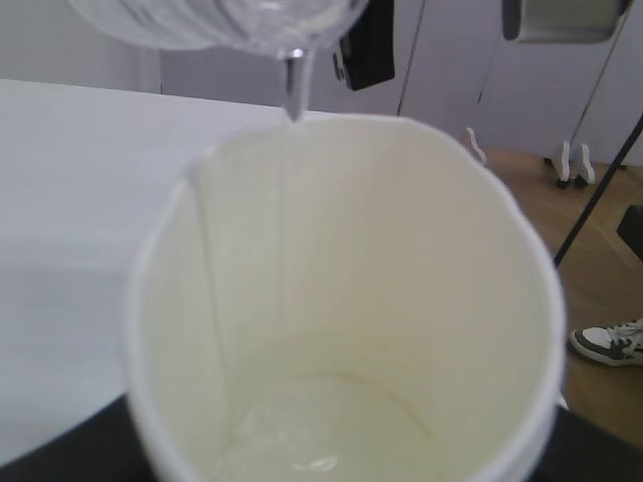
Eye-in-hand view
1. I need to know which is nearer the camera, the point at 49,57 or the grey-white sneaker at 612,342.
The point at 49,57.
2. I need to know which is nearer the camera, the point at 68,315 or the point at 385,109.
The point at 68,315.
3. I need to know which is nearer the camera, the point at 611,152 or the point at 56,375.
The point at 56,375.
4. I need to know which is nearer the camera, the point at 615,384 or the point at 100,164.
The point at 100,164.
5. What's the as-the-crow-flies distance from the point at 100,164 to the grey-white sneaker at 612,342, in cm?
135.5 centimeters.
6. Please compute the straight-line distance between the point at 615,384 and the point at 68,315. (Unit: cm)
133.2 centimeters.
